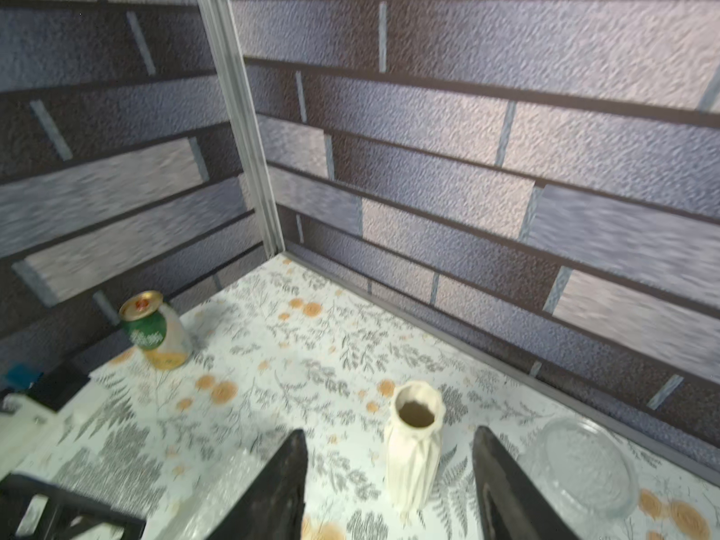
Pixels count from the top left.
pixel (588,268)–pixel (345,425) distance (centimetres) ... 39.1
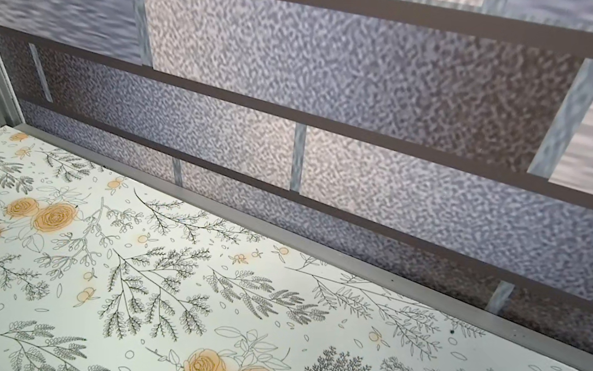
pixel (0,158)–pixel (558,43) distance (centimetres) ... 54.2
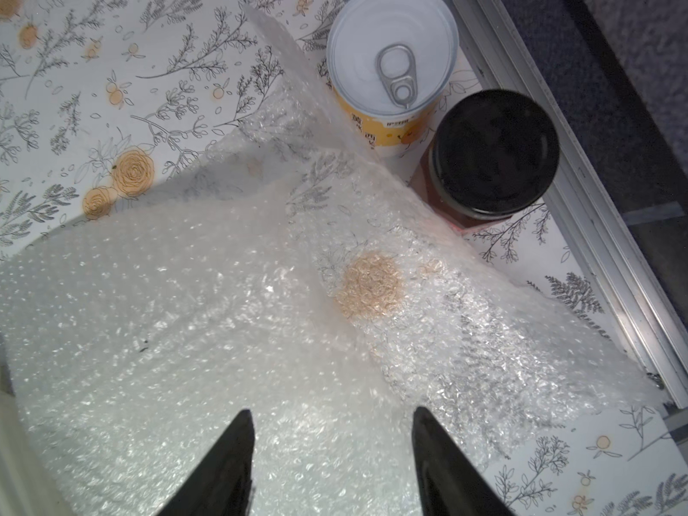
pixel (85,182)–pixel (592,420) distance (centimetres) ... 43.3
